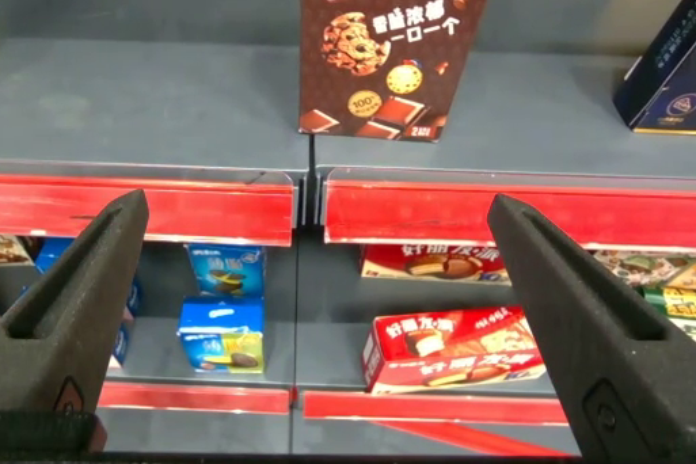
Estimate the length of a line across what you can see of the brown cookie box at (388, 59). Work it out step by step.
Real span ≈ 9.2 cm
Edges: (300, 59), (466, 59)
Span in the image = 466 - 300 = 166 px
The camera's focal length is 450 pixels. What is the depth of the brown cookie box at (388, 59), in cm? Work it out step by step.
Depth = focal length · real span / span in the image = 450 · 9.2 / 166 = 24.9 cm
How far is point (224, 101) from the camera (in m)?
0.32
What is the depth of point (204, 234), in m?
0.29
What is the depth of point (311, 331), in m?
0.62
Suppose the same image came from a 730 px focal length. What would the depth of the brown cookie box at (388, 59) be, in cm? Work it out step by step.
Depth = focal length · real span / span in the image = 730 · 9.2 / 166 = 40.5 cm
